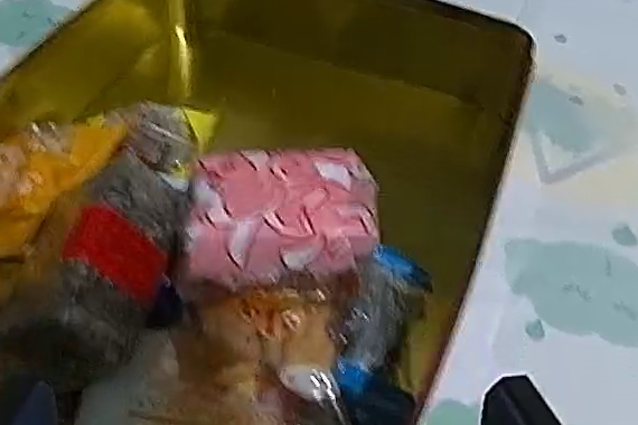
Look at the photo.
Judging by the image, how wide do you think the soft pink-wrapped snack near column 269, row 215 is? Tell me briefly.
About 45mm across.
